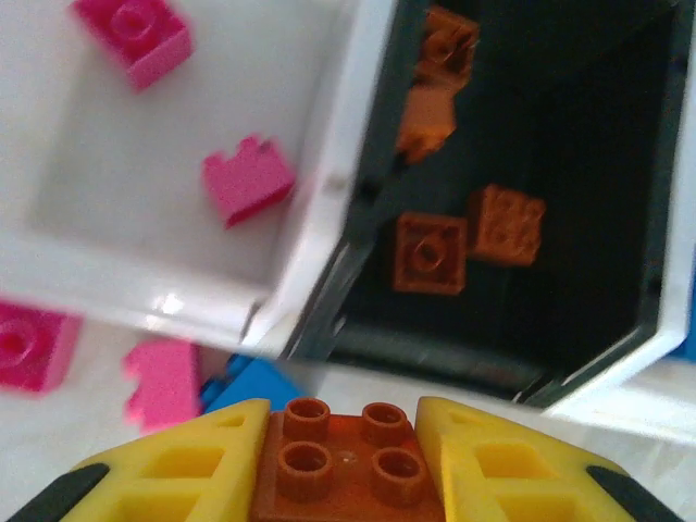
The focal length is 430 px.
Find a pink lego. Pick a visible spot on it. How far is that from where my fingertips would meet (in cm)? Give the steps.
Where the fingertips would meet: pixel (344, 420), depth ≈ 9.4 cm
Pink lego: pixel (255, 179), depth ≈ 16.2 cm
Forward = object depth - fingertip depth = 16.2 - 9.4 = 6.8 cm
Right of the fingertips ≈ -3.3 cm
Down from the fingertips ≈ -6.6 cm
Straight-line distance = √(forward² + right² + down²) = √(6.8² + (-3.3)² + (-6.6)²) = 10.0 cm
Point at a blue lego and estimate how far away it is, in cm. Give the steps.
Pixel: (252, 377)
Opposite edges: (204, 384), (290, 382)
Size in pixels = √((290 - 204)² + (384 - 382)²) = 86 px
True size ≈ 3.3 cm
Depth = focal length × true size / size in pixels = 430 × 3.3 / 86 = 16.5 cm
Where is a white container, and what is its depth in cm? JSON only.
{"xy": [112, 234], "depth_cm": 17.7}
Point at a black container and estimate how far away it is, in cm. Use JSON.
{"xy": [569, 106], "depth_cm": 21.1}
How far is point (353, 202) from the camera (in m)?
0.12
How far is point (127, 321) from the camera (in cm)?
15.0
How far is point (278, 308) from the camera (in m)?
0.14
